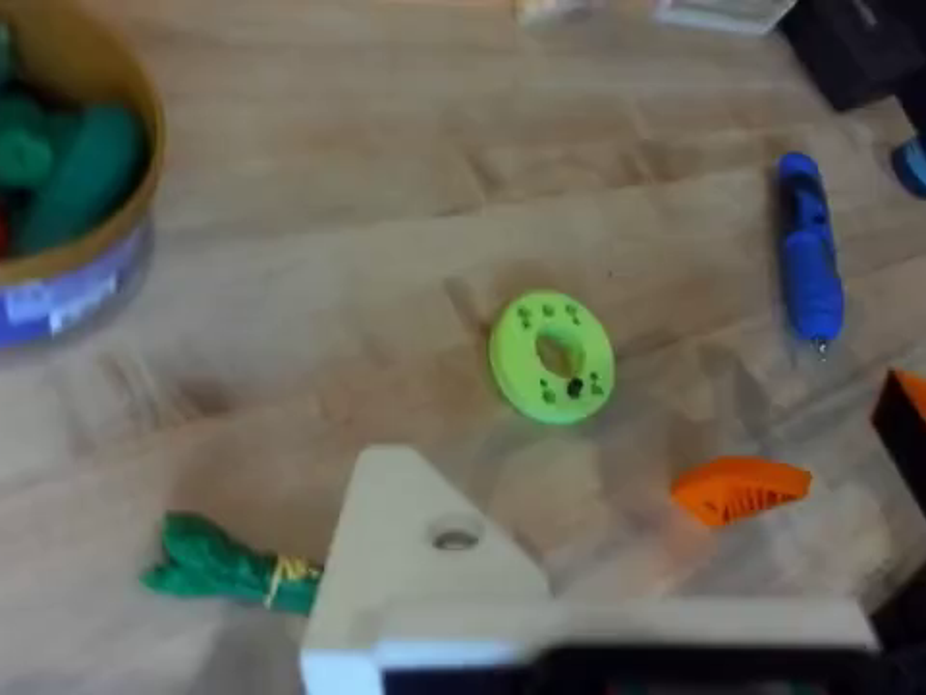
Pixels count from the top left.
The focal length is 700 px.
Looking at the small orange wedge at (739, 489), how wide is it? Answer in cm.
4.3 cm
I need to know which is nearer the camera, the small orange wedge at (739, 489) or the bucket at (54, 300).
The bucket is in front.
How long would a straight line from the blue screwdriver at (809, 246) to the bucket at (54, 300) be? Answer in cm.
Looks like 55.6 cm.
